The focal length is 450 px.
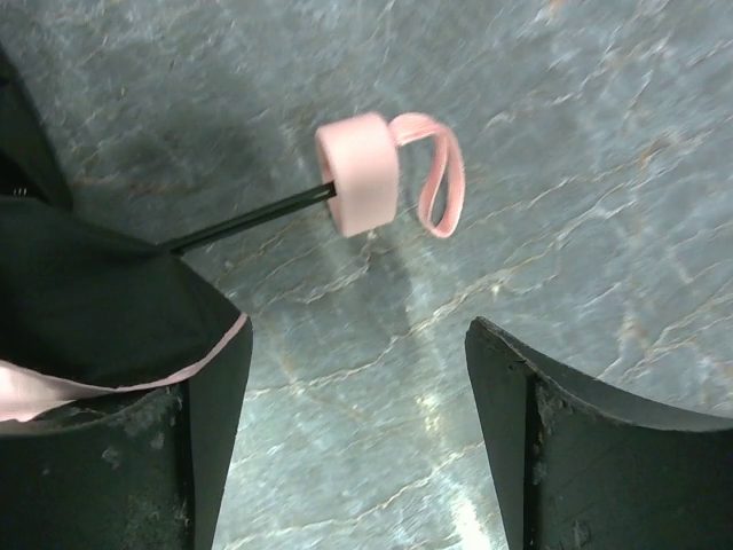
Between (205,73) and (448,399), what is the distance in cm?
18.3

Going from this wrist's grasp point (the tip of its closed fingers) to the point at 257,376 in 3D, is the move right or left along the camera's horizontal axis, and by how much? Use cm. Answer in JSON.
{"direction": "left", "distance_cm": 4.7}

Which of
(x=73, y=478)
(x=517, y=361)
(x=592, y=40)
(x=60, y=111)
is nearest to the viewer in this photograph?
(x=73, y=478)

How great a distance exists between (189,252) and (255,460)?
101 mm

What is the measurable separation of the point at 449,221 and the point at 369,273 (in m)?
0.04

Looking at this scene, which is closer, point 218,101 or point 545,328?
point 218,101

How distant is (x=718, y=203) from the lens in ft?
0.73

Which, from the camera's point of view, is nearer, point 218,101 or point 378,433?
point 218,101

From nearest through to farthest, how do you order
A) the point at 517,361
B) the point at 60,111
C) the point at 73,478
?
the point at 73,478 → the point at 517,361 → the point at 60,111

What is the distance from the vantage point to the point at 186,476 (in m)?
0.10

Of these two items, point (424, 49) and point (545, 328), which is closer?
point (424, 49)

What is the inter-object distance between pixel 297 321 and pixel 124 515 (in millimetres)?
134

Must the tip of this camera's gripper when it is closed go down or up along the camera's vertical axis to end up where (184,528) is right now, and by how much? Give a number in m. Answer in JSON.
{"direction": "down", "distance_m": 0.036}

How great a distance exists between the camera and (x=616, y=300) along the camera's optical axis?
222 millimetres

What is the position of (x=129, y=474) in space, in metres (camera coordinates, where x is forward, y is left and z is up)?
(0.073, 0.039, -0.033)

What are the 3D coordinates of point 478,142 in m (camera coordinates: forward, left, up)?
(0.205, -0.052, 0.061)

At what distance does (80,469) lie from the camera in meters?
0.06

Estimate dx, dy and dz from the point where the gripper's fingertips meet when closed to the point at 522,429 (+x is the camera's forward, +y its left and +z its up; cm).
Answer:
(-5.0, -3.7, -1.6)

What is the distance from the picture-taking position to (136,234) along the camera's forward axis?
19.2 centimetres

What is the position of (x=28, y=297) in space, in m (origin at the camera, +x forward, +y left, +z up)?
(0.170, 0.129, -0.008)

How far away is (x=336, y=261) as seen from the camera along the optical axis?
8.00 inches

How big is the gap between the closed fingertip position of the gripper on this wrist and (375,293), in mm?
59

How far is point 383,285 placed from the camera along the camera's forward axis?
20.7cm

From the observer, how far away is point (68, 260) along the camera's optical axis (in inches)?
6.99

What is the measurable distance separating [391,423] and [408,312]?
55mm

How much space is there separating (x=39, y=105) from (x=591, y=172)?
24.4 centimetres

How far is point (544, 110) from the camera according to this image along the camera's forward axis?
0.677ft
